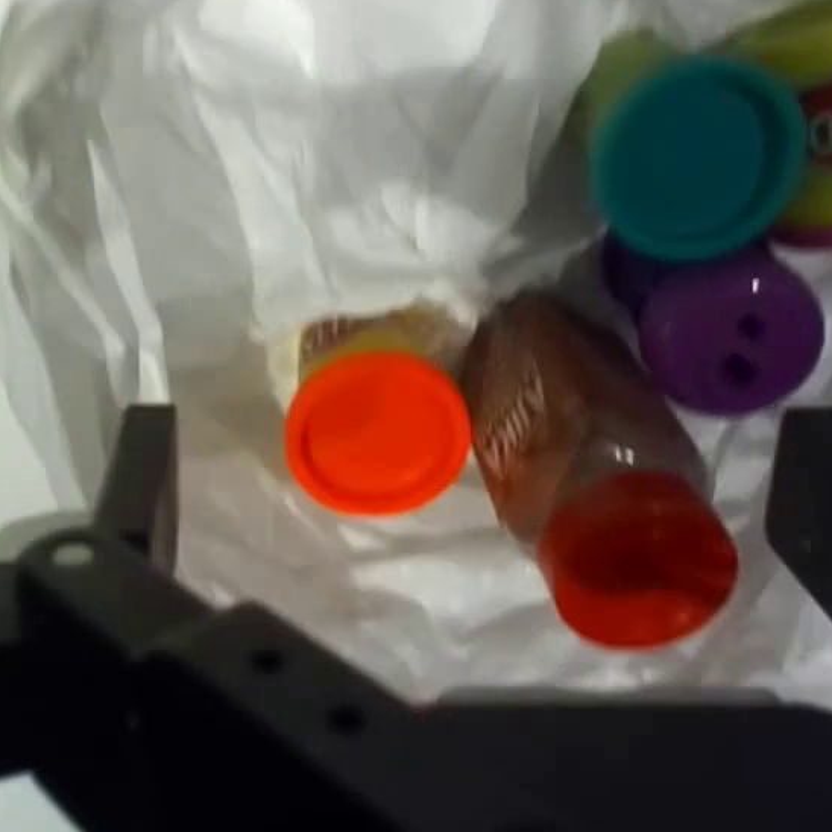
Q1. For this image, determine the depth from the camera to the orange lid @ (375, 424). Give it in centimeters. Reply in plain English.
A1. The estimated depth of the orange lid @ (375, 424) from the camera is 30.3 cm.

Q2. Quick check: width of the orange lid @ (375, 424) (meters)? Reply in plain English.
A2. A gripper closing on the orange lid @ (375, 424) needs an opening of about 0.050 m.

